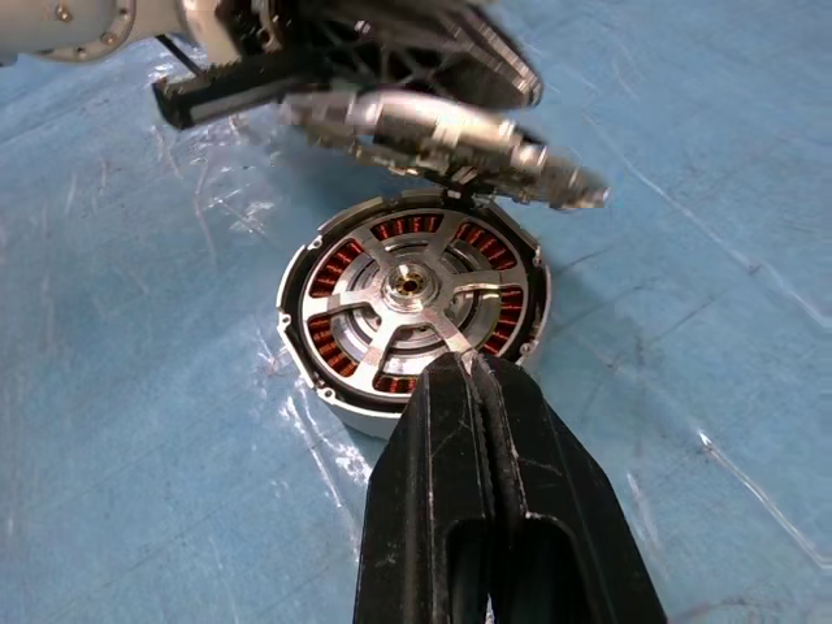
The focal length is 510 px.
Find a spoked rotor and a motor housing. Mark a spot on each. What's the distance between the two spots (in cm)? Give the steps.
Spoked rotor: pixel (410, 278), depth ≈ 17.2 cm
Motor housing: pixel (347, 389), depth ≈ 15.9 cm
Offset in the image plane ≈ 4.0 cm
Depth offset = 17.2 - 15.9 = 1.3 cm
Distance = √(offset in the image plane² + depth offset²) = √(4.0² + 1.3²) = 4.2 cm
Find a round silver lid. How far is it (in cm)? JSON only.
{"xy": [442, 137], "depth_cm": 11.4}
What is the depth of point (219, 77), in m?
0.141
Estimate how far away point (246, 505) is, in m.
0.175
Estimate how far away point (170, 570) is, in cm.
16.8
